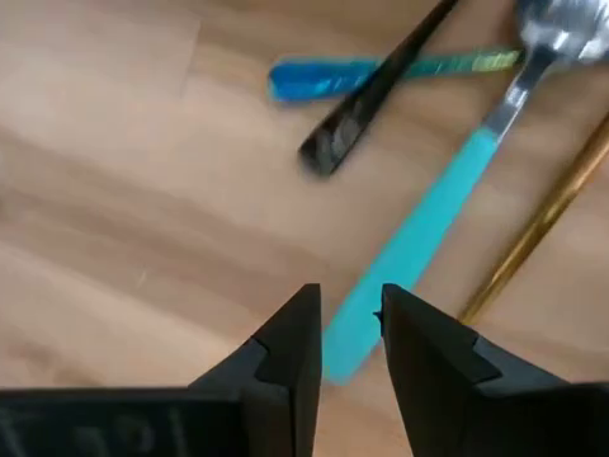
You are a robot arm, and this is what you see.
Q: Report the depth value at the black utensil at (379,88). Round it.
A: 15 centimeters
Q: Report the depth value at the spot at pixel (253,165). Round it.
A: 17 centimeters
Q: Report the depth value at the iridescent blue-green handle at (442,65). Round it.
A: 15 centimeters
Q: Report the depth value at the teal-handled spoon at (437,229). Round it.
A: 15 centimeters
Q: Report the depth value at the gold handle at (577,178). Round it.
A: 14 centimeters
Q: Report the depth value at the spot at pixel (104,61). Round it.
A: 19 centimeters
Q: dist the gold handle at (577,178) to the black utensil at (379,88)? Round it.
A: 8 centimeters
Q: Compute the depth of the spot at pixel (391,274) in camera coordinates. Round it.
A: 16 centimeters
